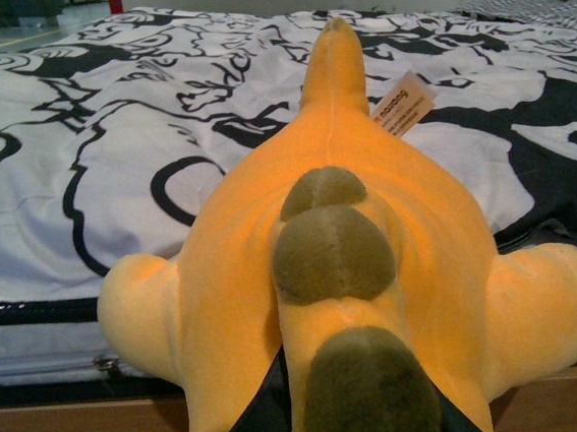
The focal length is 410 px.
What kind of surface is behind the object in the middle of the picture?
It is a white fabric cover, like bedding, with bold black line drawings on it.

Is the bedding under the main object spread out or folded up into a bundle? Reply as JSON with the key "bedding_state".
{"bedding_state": "spread out"}

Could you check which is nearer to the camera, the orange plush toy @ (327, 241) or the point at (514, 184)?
The orange plush toy @ (327, 241)

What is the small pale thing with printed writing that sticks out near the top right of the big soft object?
A fabric label

